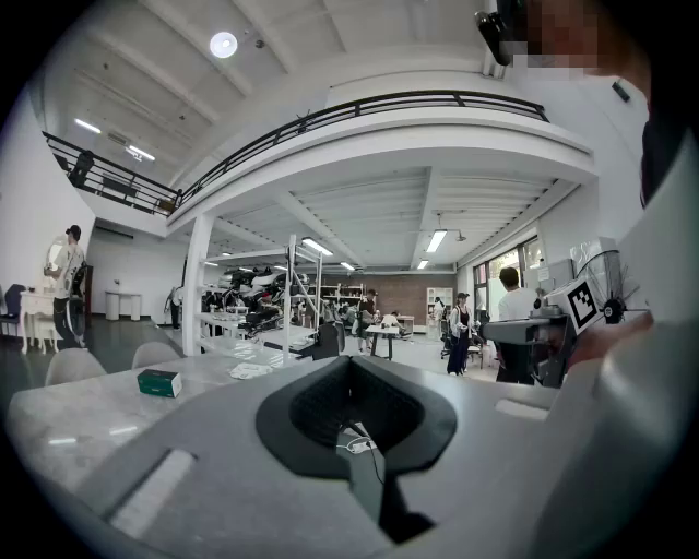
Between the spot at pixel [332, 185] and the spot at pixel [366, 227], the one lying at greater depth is the spot at pixel [366, 227].
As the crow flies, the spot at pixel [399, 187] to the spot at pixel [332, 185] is 0.94 m.
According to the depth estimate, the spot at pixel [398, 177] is 1.91 m from the camera.
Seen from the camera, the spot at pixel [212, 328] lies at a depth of 2.83 m.
